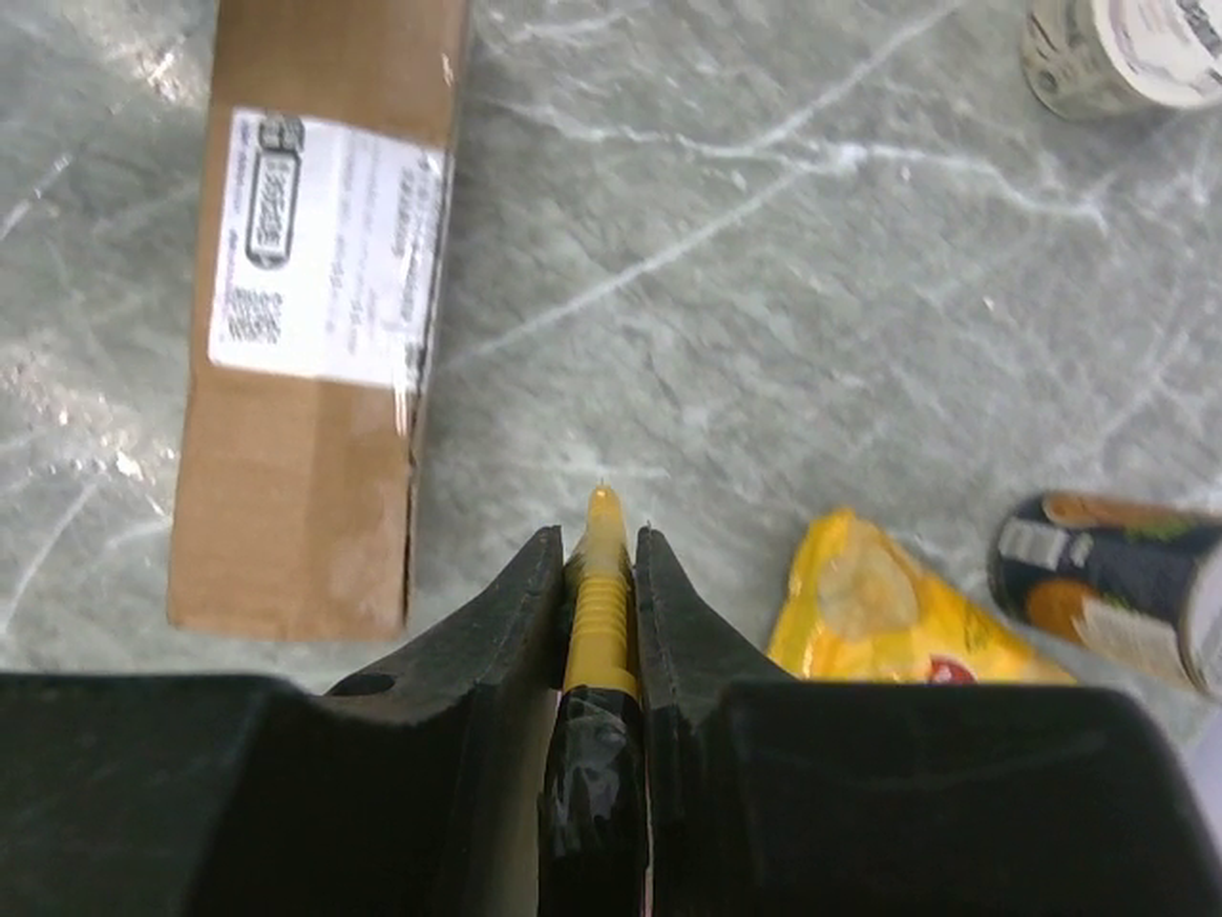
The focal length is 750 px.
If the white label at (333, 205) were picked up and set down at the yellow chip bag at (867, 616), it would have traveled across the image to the right.
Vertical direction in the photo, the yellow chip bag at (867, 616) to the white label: up.
